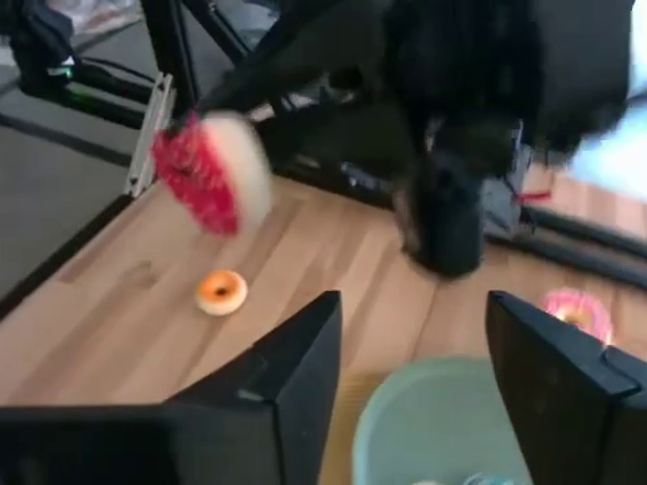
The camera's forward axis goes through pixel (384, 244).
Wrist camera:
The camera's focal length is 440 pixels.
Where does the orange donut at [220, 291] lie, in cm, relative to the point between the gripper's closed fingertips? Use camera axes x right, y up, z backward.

(-17.2, -3.2, -33.0)

